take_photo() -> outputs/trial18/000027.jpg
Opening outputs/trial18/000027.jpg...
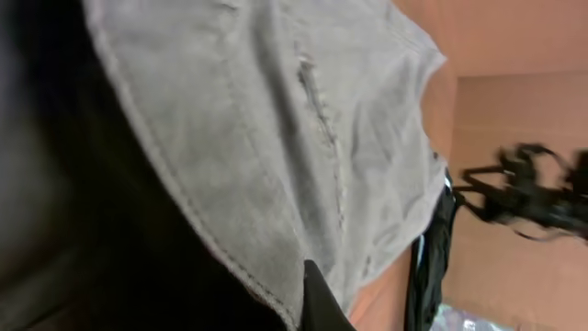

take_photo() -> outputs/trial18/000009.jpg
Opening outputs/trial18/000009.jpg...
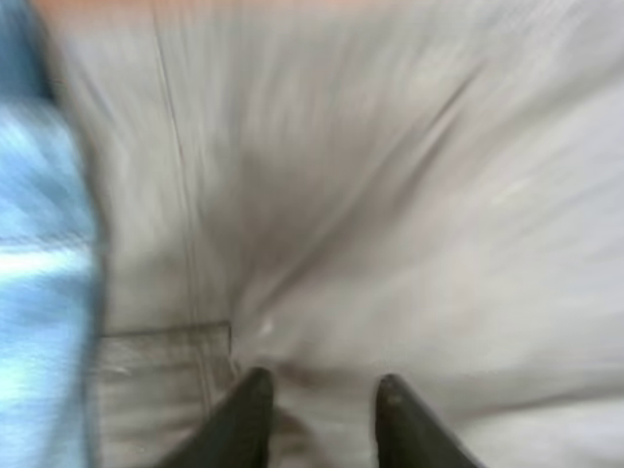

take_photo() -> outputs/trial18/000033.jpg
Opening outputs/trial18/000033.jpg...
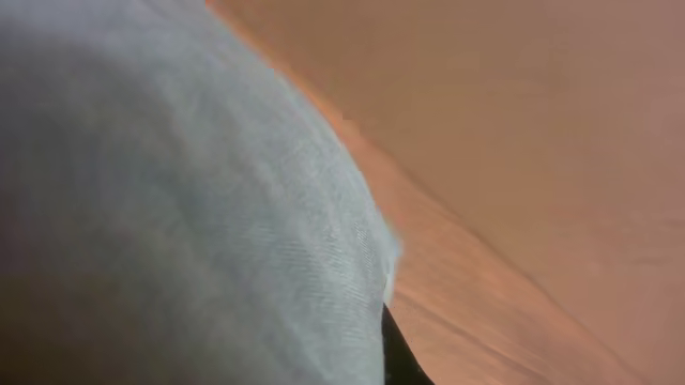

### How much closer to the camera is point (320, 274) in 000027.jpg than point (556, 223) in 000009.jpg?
7.3 centimeters

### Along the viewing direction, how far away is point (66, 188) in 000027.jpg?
10.7 centimeters

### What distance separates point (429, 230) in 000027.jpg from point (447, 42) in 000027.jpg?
49.7 centimeters

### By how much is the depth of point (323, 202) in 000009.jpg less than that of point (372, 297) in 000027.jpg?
25.2 centimeters

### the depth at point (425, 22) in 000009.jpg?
16.0 centimeters

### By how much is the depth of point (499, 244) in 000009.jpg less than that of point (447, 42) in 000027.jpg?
62.0 centimeters

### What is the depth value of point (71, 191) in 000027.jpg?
10.8 centimeters

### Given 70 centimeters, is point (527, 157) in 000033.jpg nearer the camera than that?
yes

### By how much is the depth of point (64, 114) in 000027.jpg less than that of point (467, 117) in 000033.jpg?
27.9 centimeters

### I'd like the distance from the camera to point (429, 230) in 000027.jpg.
61.9 centimeters

